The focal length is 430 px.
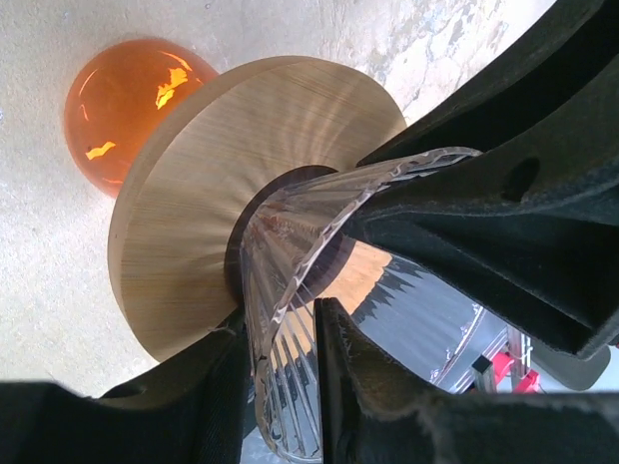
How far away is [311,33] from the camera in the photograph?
11.04 inches

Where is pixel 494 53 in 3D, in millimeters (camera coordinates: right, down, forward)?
(181, -175, 415)

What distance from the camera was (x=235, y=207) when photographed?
0.13 m

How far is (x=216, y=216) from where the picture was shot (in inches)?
4.92

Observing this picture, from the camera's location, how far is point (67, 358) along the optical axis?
277 millimetres

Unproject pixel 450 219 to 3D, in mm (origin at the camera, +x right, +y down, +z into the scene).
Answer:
(35, -3, 105)

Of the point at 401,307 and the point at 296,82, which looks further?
the point at 401,307

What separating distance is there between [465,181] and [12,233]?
232 mm

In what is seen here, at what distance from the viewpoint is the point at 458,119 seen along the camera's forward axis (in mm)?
110

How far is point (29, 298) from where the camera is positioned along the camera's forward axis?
0.24 metres

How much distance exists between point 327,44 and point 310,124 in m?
0.19

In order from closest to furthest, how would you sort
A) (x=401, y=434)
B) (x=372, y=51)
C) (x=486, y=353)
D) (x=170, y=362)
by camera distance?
(x=401, y=434) → (x=170, y=362) → (x=372, y=51) → (x=486, y=353)

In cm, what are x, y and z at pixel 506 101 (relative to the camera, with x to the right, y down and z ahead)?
(4.6, -3.1, 10.0)

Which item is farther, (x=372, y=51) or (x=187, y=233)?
(x=372, y=51)

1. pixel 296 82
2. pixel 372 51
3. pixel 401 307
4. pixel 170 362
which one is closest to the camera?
pixel 170 362

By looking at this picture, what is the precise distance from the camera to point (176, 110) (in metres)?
0.12

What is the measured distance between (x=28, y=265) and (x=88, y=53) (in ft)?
0.39

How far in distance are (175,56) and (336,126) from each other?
138 millimetres

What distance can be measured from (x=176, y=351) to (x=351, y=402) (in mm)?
88

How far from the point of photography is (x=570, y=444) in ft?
0.10

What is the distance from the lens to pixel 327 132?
0.14m

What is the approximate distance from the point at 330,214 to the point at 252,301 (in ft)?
0.12
